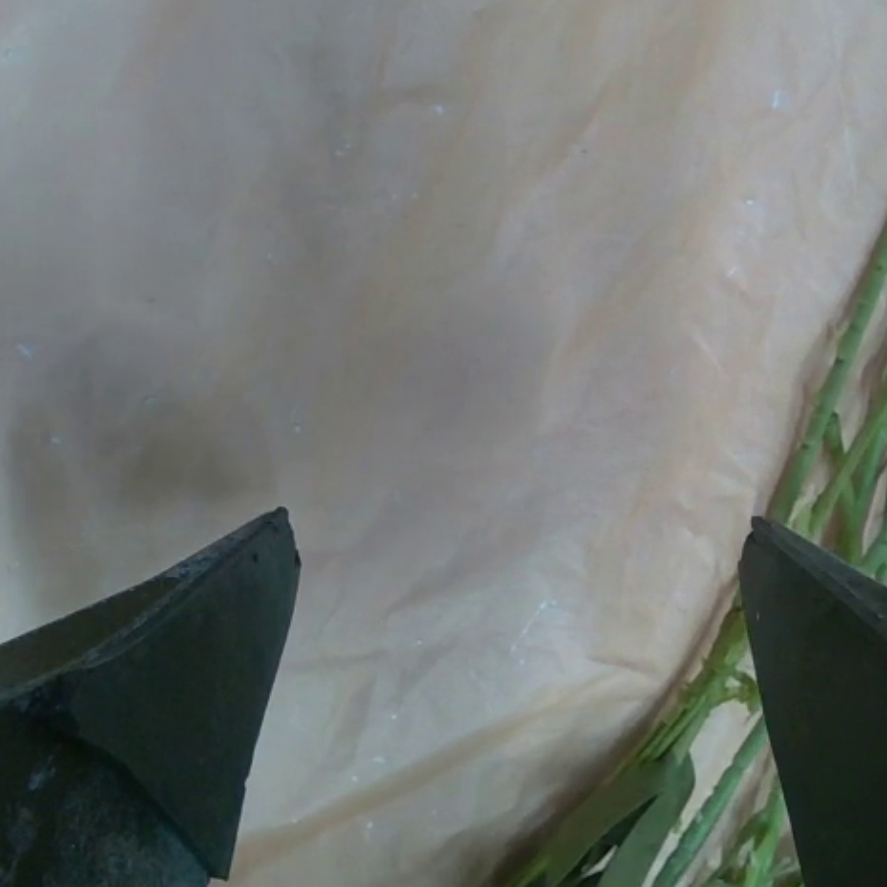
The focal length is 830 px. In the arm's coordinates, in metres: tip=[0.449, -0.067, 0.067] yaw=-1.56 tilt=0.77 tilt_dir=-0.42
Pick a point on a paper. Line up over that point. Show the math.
Paper: at (192, 247)
Spot straight below the gripper: (432, 465)
Offset right in the image ≈ -0.050 m
Offset up in the image ≈ 0.051 m
Image right, in the arm's axes = (cos(yaw), sin(yaw)) = (cos(-1.56), sin(-1.56)) = (0.011, -1.000)
Image up, in the arm's axes = (-sin(yaw), cos(yaw)) = (1.000, 0.011)
Move = offset right × image right + offset up × image up = -0.050 × (0.011, -1.000) + 0.051 × (1.000, 0.011) = (0.050, 0.051) m
Target = tip + move = (0.449, -0.067) + (0.050, 0.051) = (0.499, -0.016) m
Length of the move = √(0.050² + 0.051²) = 0.071 m
Lined up before the move (within 0.02 m)? 0.071 ≥ 0.02, so no
